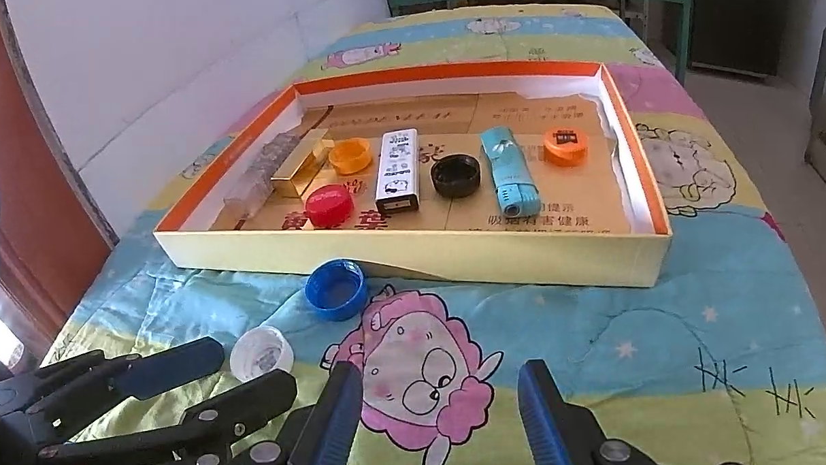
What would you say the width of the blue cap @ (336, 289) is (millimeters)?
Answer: 30 mm
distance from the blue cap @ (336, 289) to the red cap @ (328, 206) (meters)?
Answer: 0.064 m
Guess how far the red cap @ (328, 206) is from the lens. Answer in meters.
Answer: 0.246 m
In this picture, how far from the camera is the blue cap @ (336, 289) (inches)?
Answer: 8.1 in
